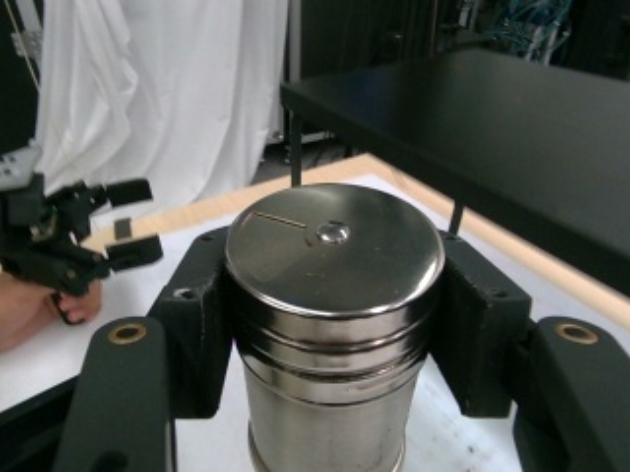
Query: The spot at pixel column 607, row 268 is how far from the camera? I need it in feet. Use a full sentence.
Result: Relative to the camera, the spot at pixel column 607, row 268 sits at a depth of 0.5ft.
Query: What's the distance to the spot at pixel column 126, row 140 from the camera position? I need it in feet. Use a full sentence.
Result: The camera sees the spot at pixel column 126, row 140 at a depth of 5.4ft.
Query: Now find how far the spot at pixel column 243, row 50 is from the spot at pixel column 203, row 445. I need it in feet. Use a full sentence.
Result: The spot at pixel column 203, row 445 and the spot at pixel column 243, row 50 are 5.4ft apart.
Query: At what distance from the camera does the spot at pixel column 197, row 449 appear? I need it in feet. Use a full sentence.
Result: The image puts the spot at pixel column 197, row 449 at a depth of 1.0ft.
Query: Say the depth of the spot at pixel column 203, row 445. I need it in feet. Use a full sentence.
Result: The camera's distance to the spot at pixel column 203, row 445 comes out to 1.0ft.
